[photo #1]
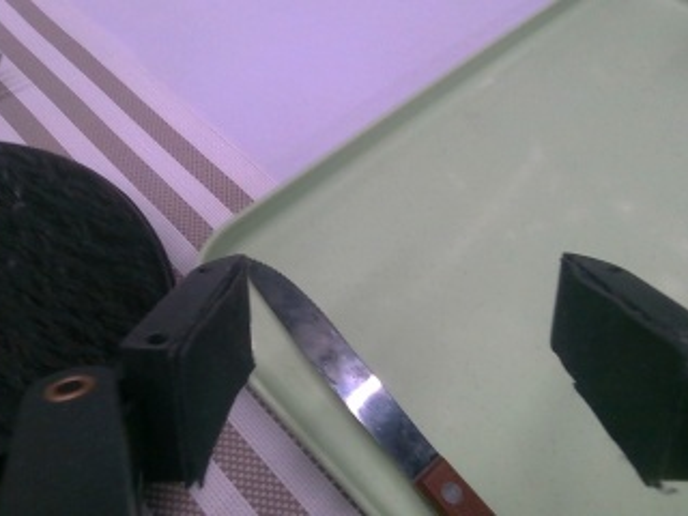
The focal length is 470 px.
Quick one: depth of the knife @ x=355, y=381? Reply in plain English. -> It's 16.5 cm away.
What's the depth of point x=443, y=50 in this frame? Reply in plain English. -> Depth: 27.9 cm.
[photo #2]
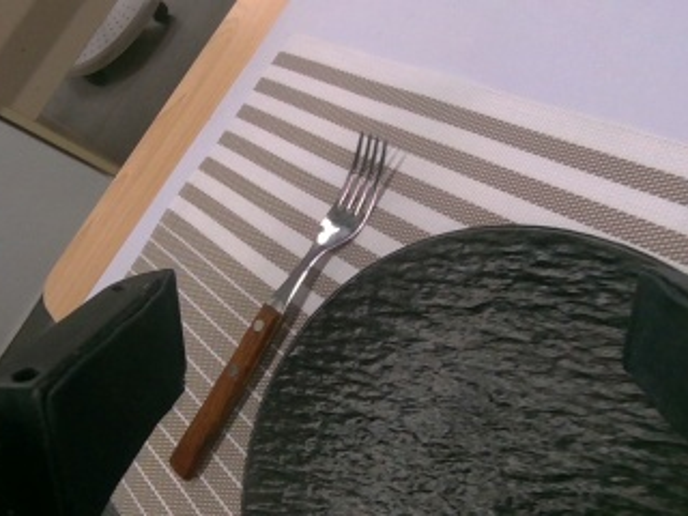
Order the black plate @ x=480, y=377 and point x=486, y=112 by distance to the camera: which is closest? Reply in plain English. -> Going with the black plate @ x=480, y=377.
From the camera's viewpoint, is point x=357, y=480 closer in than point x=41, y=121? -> Yes
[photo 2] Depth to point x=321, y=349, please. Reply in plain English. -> Maybe 21.1 cm.
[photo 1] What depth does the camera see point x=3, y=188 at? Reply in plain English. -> 18.9 cm from the camera.
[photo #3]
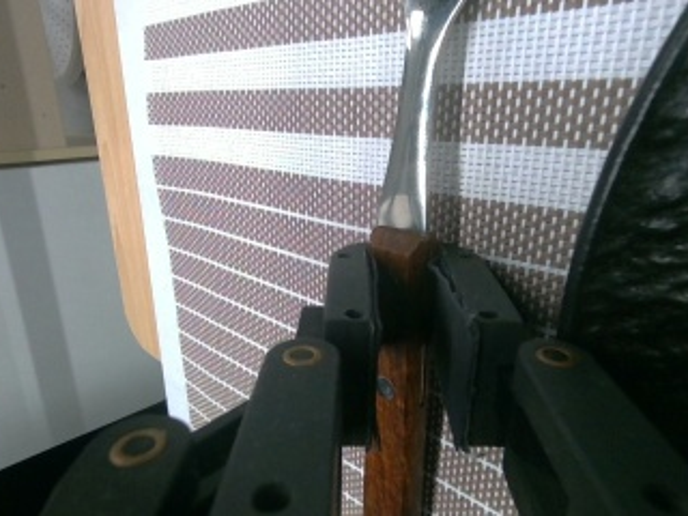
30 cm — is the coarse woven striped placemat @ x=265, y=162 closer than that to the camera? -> Yes
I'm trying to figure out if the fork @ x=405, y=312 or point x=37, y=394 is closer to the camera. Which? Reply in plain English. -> The fork @ x=405, y=312 is in front.
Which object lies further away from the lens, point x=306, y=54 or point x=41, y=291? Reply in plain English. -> Point x=41, y=291, I'd say.
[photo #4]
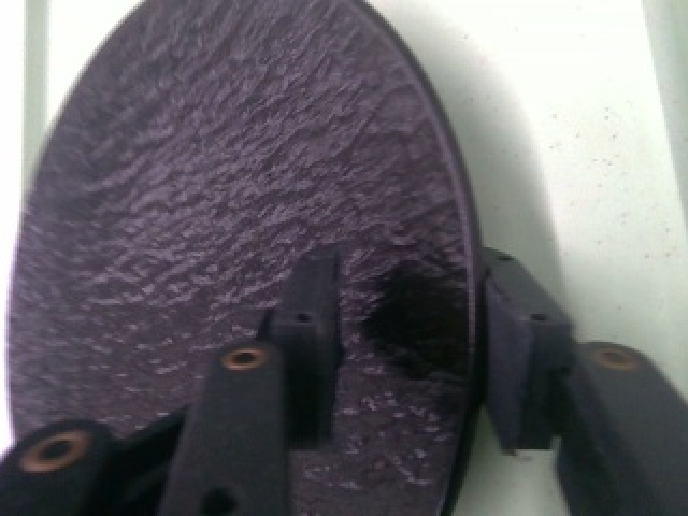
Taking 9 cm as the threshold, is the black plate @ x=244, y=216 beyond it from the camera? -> Yes
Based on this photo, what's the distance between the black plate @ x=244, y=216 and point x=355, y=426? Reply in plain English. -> Roughly 6.9 cm in a straight line.
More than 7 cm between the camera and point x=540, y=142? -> Yes
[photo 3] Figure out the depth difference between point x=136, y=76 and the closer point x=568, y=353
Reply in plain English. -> 11.6 cm behind.
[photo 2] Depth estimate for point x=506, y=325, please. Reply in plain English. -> I'd estimate 18.5 cm.
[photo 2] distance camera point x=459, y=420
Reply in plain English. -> Approximately 18.6 cm.
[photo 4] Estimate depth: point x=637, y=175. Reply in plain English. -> Around 10.2 cm.
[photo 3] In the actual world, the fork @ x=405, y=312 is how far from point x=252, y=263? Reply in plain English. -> About 8.2 cm apart.
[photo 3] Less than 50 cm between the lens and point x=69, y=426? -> No
